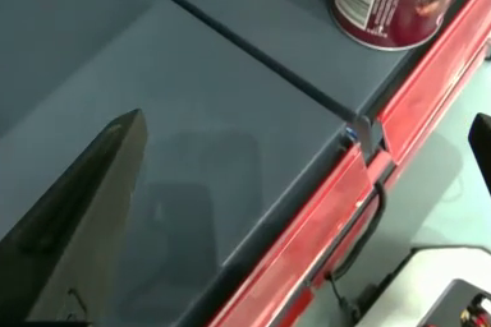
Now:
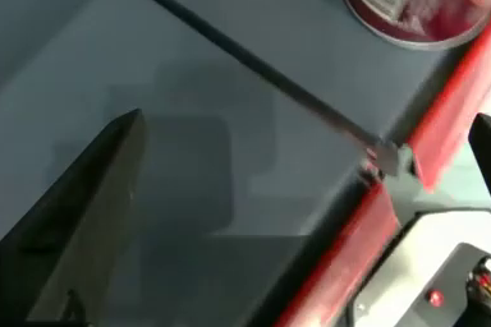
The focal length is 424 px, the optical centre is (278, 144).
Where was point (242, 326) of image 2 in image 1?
[247, 240]
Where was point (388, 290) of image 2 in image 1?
[384, 324]
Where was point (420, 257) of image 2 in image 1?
[415, 291]
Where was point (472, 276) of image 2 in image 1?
[468, 314]
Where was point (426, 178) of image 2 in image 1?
[393, 151]
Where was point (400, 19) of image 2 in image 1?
[371, 28]
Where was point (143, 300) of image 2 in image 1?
[174, 220]
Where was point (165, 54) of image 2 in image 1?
[197, 50]
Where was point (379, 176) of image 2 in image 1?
[354, 141]
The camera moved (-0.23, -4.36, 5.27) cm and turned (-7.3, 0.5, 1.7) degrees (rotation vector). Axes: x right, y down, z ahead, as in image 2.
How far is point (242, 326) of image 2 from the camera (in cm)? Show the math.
In image 1: (247, 240)
Lens distortion: small
Without the rotation = (247, 240) rotated by (7.3, -0.5, -1.7) degrees = (246, 185)
Shift in y = 185 − 326 = -141 px
Pixels from centre = 185 − 144 = 41 px
Depth = (focal length × move down − pixels from centre × move ahead) ÷ shift = (424 × (-4.36) − 41 × 5.27) ÷ (-141) = (-1848.64 − 216.07) ÷ (-141) = -2064.71 ÷ (-141) = 14.6 cm
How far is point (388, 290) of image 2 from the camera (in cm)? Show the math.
In image 1: (384, 324)
Lens distortion: small
Without the rotation = (384, 324) rotated by (7.3, -0.5, -1.7) degrees = (380, 260)
Shift in y = 260 − 290 = -30 px
Pixels from centre = 260 − 144 = 116 px
Depth = (focal length × move down − pixels from centre × move ahead) ÷ shift = (424 × (-4.36) − 116 × 5.27) ÷ (-30) = (-1848.64 − 611.32) ÷ (-30) = -2459.96 ÷ (-30) = 82.0 cm
